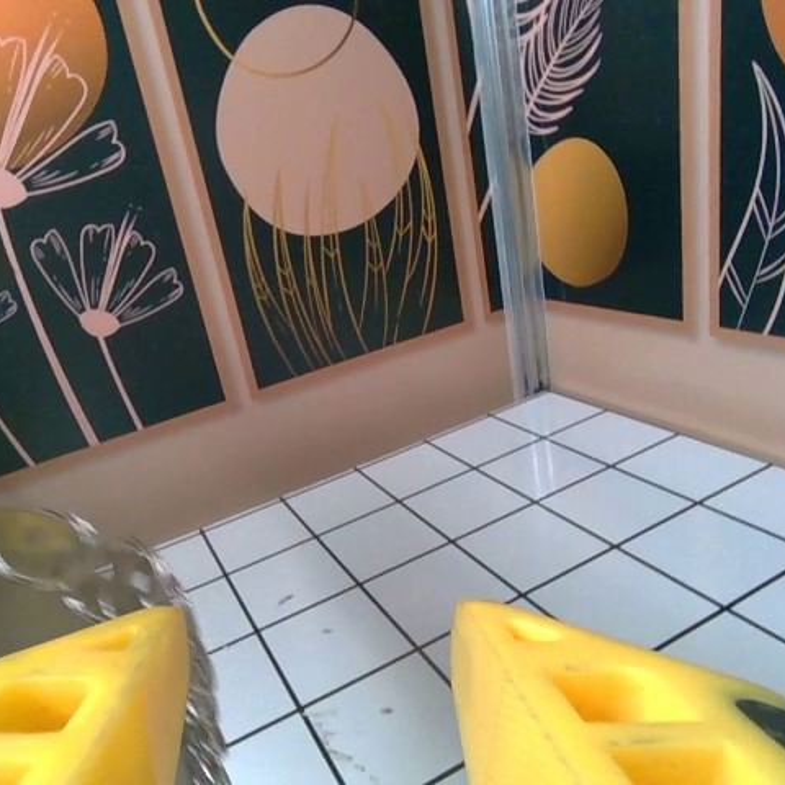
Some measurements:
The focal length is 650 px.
The approach depth from the fingertips to the white tile at (386, 728) is about 22.1 cm.
The alignment correction needed for the white tile at (386, 728) in the gripper's frame is 5.3 cm to the right and 32.0 cm down.
